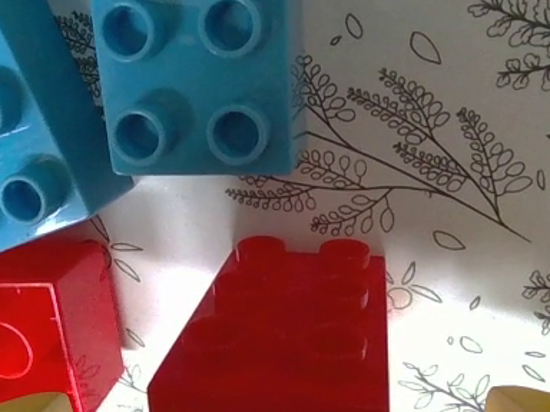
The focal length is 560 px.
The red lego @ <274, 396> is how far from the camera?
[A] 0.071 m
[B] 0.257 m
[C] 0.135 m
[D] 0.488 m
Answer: A
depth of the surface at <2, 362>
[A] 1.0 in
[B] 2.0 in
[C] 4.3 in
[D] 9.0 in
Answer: C
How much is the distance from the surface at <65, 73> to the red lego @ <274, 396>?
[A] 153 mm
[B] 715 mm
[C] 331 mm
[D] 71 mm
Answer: D
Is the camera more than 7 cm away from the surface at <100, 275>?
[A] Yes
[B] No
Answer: A
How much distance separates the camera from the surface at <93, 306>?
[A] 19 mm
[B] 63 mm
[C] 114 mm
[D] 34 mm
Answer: C
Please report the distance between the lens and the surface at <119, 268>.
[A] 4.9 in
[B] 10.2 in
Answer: A
